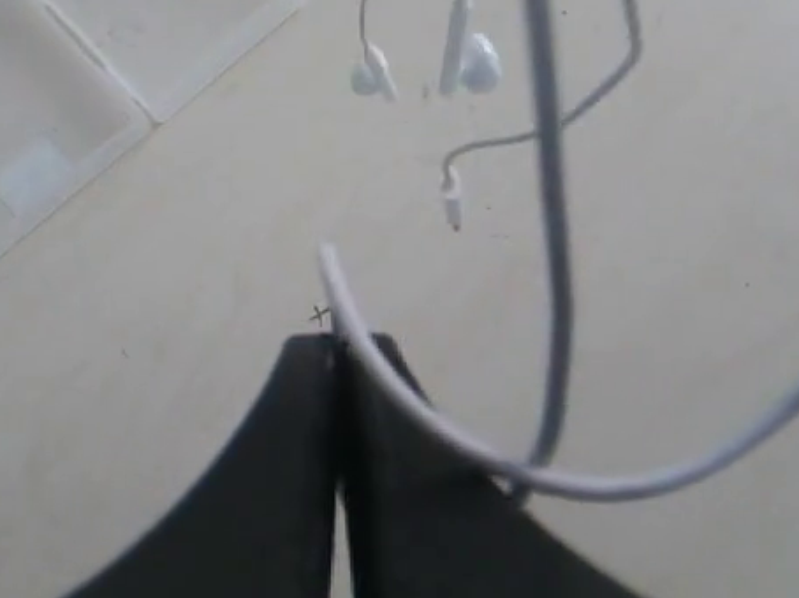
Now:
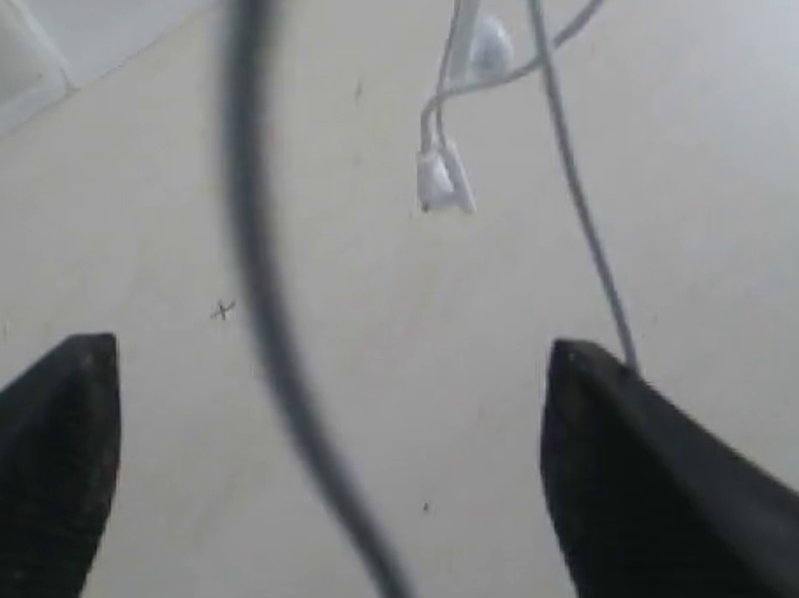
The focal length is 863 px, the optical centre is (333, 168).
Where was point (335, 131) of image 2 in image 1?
[402, 139]
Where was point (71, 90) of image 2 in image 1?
[155, 125]
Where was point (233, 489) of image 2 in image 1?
hidden
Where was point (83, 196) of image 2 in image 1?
[177, 224]
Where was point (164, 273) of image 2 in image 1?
[258, 290]
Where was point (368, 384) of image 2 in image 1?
[458, 377]
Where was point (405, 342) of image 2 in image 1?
[489, 334]
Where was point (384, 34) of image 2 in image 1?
[439, 40]
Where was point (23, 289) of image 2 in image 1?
[134, 316]
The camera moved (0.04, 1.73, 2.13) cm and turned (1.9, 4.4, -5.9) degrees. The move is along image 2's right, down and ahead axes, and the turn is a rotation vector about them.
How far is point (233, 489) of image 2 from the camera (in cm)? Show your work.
In image 1: hidden, so can't triangulate
Estimated depth ≈ 30.2 cm
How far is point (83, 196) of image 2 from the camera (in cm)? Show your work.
In image 1: (177, 224)
Lens distortion: small
Corrected for the turn = (177, 224) rotated by (-1.9, -4.4, 5.9) degrees = (101, 234)
Parallax in y = 234 - 196 = 38 px
Pixels from centre = 234 - 168 = 66 px
Depth = (focal length · move down - pixels from centre · move ahead) / parallax = (863 · 1.73 - 66 · 2.13) / 38 = (1492.99 - 140.58) / 38 = 1352.41 / 38 = 35.6 cm
